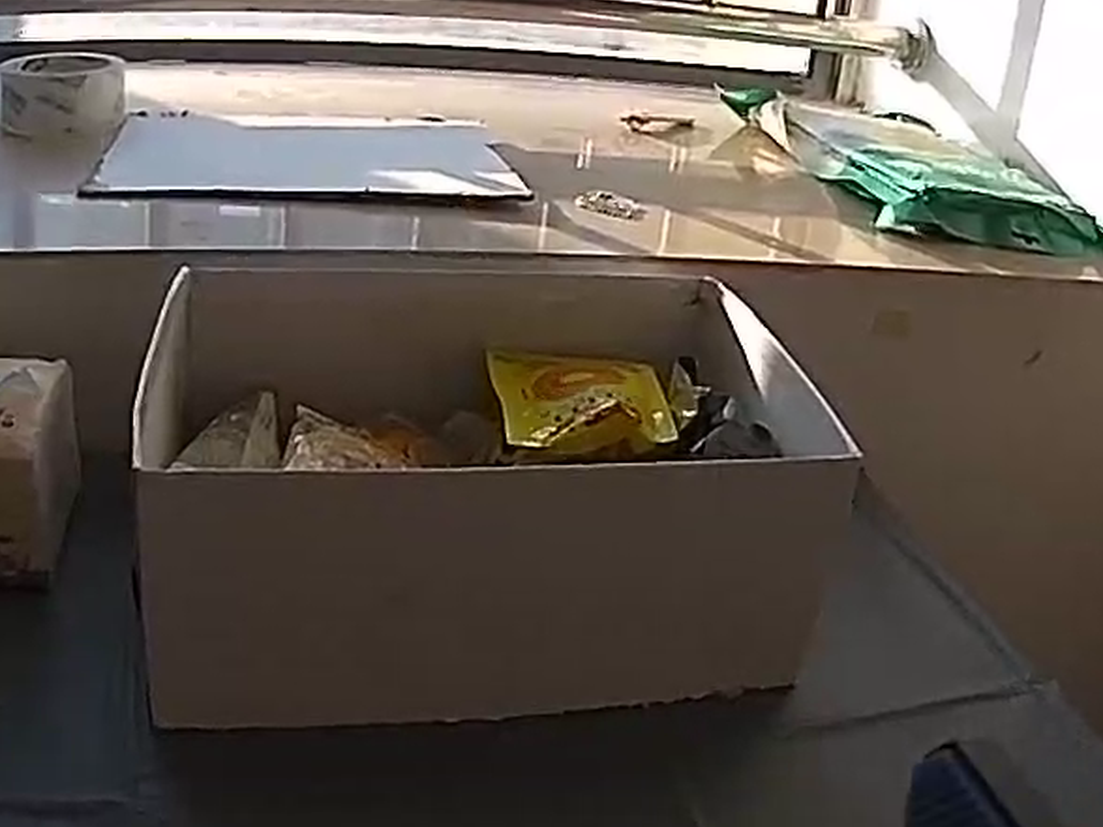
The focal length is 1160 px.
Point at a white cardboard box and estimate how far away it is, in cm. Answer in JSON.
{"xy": [483, 597], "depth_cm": 43.4}
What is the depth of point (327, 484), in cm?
39.8
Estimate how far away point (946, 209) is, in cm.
76.2
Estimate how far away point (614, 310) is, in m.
0.62
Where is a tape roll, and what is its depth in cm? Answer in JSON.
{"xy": [60, 94], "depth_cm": 79.4}
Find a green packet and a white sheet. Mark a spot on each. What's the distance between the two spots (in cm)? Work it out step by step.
Green packet: at (933, 179), depth ≈ 77.5 cm
White sheet: at (308, 160), depth ≈ 75.4 cm
Offset across the image ≈ 44.6 cm
Depth offset = 77.5 - 75.4 = 2.1 cm
Total distance = sqrt(offset across the image^2 + depth offset^2) = sqrt(44.6^2 + 2.1^2) = 44.6 cm
